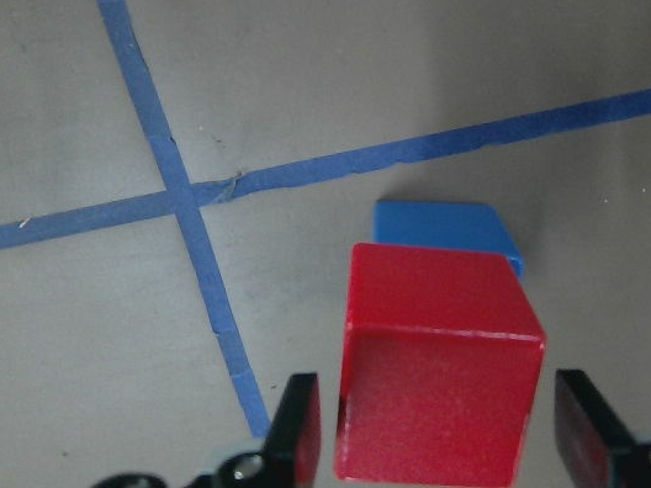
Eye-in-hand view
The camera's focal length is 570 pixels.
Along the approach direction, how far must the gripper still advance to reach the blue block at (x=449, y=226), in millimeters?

54 millimeters.

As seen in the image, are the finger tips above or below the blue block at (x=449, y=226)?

Below.

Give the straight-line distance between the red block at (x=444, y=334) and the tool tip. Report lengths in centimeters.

3.1 centimeters.

